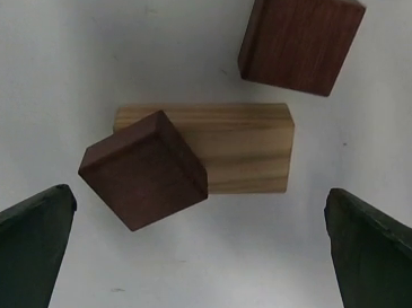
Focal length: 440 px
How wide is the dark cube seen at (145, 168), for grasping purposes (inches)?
About 1.2in.
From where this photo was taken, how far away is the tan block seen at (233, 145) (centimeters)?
About 14.7cm.
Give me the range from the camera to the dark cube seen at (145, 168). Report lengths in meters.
About 0.133m.
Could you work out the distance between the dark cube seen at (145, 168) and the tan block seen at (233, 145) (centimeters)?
About 3.1cm.
